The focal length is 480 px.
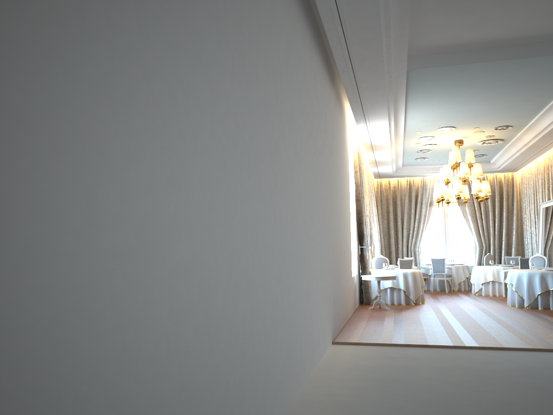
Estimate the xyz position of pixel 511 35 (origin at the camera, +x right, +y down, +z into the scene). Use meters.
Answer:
(3.58, -2.61, 7.28)

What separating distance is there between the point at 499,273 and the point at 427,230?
1053cm

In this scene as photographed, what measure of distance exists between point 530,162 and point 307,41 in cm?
1205

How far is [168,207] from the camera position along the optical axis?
216cm

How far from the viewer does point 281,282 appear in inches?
165

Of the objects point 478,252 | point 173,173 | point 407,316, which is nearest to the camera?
point 173,173

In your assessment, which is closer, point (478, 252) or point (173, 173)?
point (173, 173)

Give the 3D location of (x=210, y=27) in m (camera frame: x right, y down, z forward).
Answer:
(-0.38, -1.03, 2.75)

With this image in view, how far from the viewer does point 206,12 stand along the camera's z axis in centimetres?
269

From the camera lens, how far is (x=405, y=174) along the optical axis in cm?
1730

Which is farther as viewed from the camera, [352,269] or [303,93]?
[352,269]

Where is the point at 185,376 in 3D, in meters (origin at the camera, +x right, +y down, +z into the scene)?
(-0.43, 0.80, 2.27)

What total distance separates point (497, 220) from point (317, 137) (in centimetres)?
1291

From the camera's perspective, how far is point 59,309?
1.45 metres

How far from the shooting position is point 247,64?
341cm

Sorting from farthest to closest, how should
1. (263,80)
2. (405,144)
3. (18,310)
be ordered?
(405,144) → (263,80) → (18,310)

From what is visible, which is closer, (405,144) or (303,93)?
(303,93)

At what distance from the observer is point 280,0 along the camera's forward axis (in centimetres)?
452

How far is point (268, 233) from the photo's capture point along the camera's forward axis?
3.81 meters

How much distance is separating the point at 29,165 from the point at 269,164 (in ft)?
8.72

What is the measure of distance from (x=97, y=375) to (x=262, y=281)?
2041 mm

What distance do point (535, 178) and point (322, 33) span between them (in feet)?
36.3

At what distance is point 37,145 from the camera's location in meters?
1.38
